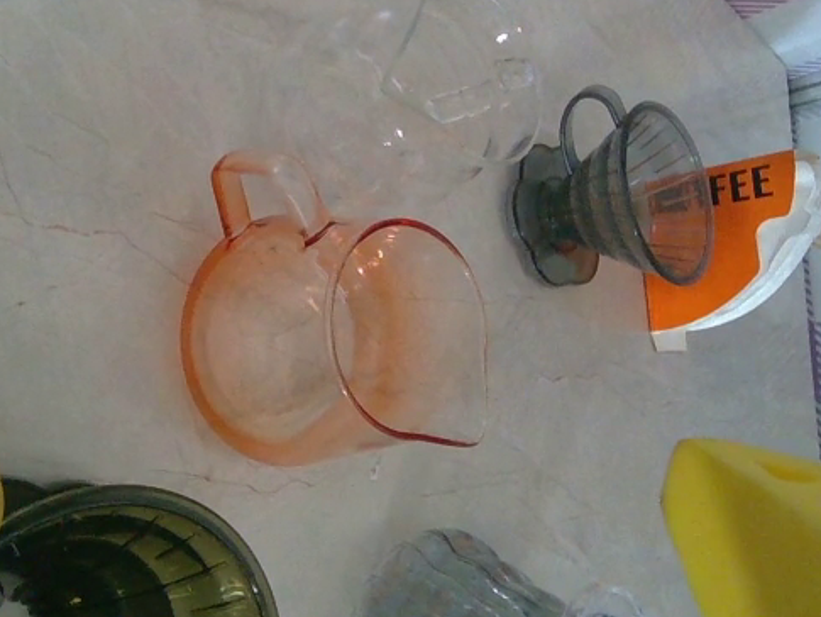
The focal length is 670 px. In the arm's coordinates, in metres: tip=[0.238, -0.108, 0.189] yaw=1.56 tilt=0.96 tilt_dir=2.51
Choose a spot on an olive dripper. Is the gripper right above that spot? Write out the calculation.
Olive dripper: pixel (124, 570)
Going straight down, the gripper lands at: (1, 439)
Offset right in the picture: about 0.020 m
Offset up in the picture: about -0.034 m
Picture right, in the arm's axes = (cos(yaw), sin(yaw)) = (cos(1.56), sin(1.56)) = (0.011, 1.000)
Picture up, in the arm's axes = (-sin(yaw), cos(yaw)) = (-1.000, 0.011)
Move = offset right * picture right + offset up * picture up = 0.020 * (0.011, 1.000) + (-0.034) * (-1.000, 0.011) = (0.034, 0.020) m
Target = tip + move = (0.238, -0.108) + (0.034, 0.020) = (0.272, -0.088) m
Distance to move = sqrt(0.034^2 + 0.020^2) = 0.039 m
Lined up (within 0.02 m)? 0.039 >= 0.02, so no
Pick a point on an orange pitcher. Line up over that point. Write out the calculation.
Orange pitcher: pixel (302, 358)
Going straight down, the gripper lands at: (1, 439)
Offset right in the picture: about 0.122 m
Offset up in the picture: about 0.031 m
Picture right, in the arm's axes = (cos(yaw), sin(yaw)) = (cos(1.56), sin(1.56)) = (0.011, 1.000)
Picture up, in the arm's axes = (-sin(yaw), cos(yaw)) = (-1.000, 0.011)
Move = offset right * picture right + offset up * picture up = 0.122 * (0.011, 1.000) + 0.031 * (-1.000, 0.011) = (-0.030, 0.122) m
Target = tip + move = (0.238, -0.108) + (-0.030, 0.122) = (0.208, 0.014) m
Distance to move = sqrt((-0.030)^2 + 0.122^2) = 0.126 m
Lined up already (within 0.02 m)? 0.126 >= 0.02, so no
